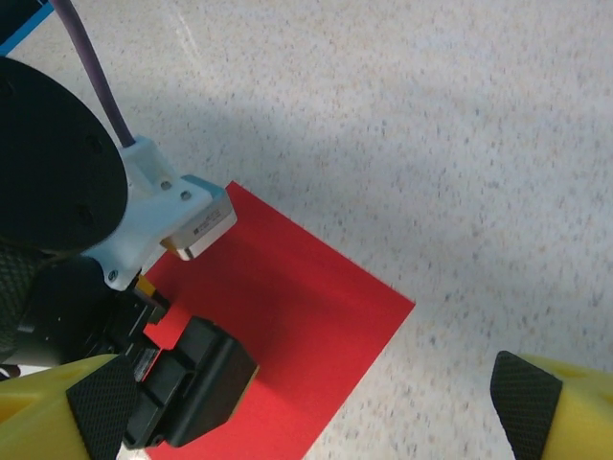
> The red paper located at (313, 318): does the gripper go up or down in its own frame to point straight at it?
Down.
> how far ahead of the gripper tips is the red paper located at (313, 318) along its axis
Approximately 0.148 meters.
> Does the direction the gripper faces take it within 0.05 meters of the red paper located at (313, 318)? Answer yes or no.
no
